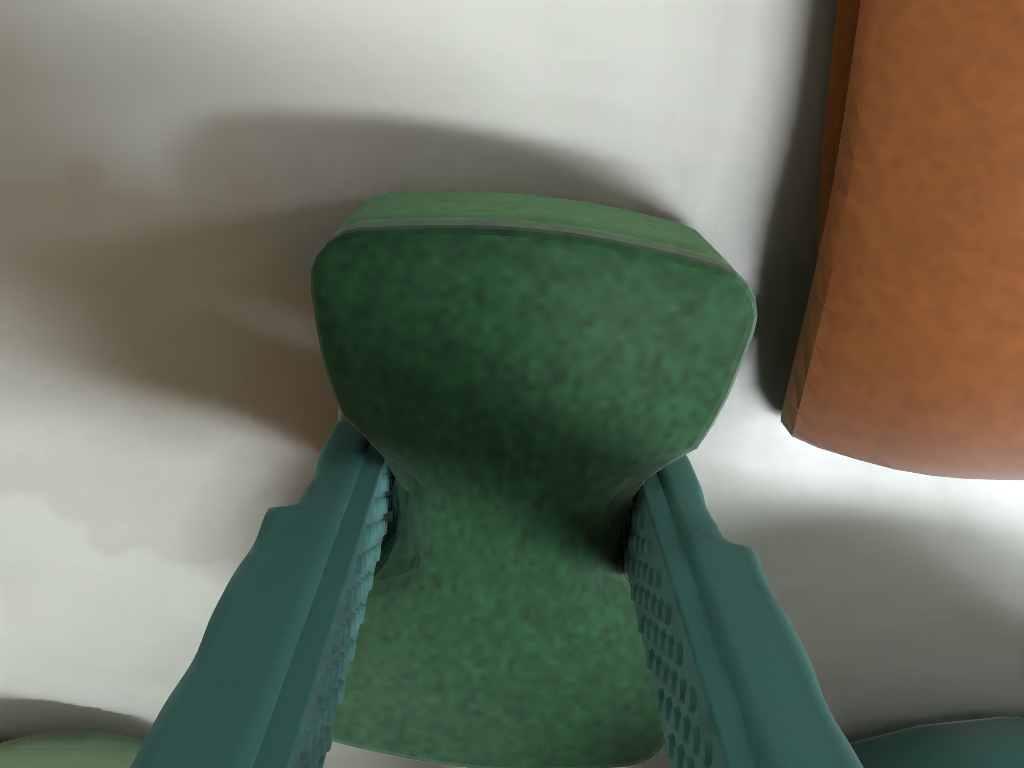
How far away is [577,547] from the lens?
0.145 meters

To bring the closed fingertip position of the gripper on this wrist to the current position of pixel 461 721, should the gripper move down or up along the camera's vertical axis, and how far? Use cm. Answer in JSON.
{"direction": "down", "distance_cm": 4.3}

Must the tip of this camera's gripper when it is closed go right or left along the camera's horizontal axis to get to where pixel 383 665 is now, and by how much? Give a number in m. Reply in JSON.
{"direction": "left", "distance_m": 0.021}

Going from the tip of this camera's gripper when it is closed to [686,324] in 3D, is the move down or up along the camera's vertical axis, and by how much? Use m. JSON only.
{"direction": "up", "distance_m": 0.024}

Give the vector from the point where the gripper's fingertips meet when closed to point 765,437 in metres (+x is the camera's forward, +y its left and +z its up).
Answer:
(0.005, -0.049, 0.005)

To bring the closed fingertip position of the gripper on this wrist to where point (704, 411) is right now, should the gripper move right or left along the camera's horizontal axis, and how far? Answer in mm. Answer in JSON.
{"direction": "right", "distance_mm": 30}

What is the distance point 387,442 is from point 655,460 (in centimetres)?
4.2

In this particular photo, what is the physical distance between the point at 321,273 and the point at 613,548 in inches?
2.54

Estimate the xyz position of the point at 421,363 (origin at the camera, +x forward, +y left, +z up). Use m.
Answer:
(0.134, 0.013, 0.003)

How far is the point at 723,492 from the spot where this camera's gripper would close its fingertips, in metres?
0.044

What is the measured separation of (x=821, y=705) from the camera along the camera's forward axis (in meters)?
0.098

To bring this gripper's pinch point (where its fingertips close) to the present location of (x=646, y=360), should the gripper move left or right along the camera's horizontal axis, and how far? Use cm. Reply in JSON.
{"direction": "right", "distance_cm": 2.1}

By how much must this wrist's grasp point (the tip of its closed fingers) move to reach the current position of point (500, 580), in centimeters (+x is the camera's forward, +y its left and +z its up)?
(-2.2, 0.1, -1.6)

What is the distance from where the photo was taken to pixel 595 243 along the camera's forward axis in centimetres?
12.7

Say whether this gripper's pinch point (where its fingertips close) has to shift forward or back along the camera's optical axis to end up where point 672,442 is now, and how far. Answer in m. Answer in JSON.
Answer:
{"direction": "back", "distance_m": 0.027}

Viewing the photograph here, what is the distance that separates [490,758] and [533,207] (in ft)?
0.314

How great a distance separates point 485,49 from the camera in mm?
149

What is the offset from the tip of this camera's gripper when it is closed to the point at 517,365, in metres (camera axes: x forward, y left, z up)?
(-0.034, -0.001, 0.018)

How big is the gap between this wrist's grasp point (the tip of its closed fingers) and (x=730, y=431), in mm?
43

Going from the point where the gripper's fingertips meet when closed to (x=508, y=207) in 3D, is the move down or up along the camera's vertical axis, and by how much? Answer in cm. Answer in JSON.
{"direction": "up", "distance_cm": 4.3}
